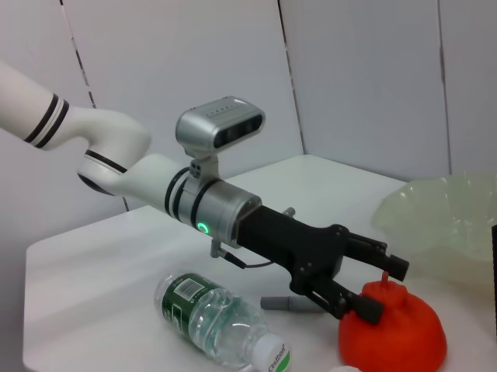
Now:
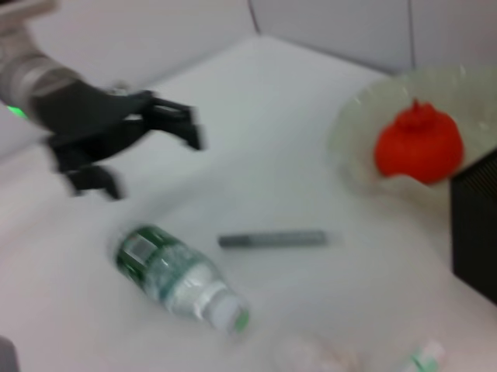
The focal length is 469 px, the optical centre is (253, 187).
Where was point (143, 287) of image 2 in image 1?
[185, 328]
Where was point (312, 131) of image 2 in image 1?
[355, 226]
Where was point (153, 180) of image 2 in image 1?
[199, 256]
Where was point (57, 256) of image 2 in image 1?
[100, 309]
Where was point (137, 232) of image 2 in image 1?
[187, 278]
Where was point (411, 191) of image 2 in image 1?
[454, 268]
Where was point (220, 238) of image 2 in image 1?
[263, 300]
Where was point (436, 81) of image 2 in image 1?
[475, 187]
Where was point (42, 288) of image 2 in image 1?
[80, 334]
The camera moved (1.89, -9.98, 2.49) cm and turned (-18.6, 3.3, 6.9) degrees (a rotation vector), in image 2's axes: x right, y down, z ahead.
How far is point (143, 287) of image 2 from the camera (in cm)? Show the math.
In image 1: (185, 328)
Lens distortion: small
Without the rotation = (185, 328) rotated by (18.6, -3.3, -6.9) degrees = (169, 181)
Parallax in y = 181 − 287 = -106 px
Pixels from centre = 181 − 187 = -6 px
Depth = (focal length × move down − pixels from centre × move ahead) / parallax = (469 × (-9.98) − (-6) × 2.49) / (-106) = (-4680.62 − (-14.94)) / (-106) = -4665.68 / (-106) = 44.0 cm
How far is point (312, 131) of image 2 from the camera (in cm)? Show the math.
In image 1: (355, 226)
Lens distortion: small
Without the rotation = (355, 226) rotated by (18.6, -3.3, -6.9) degrees = (324, 61)
Parallax in y = 61 − 131 = -70 px
Pixels from centre = 61 − 187 = -126 px
Depth = (focal length × move down − pixels from centre × move ahead) / parallax = (469 × (-9.98) − (-126) × 2.49) / (-70) = (-4680.62 − (-313.74)) / (-70) = -4366.88 / (-70) = 62.4 cm
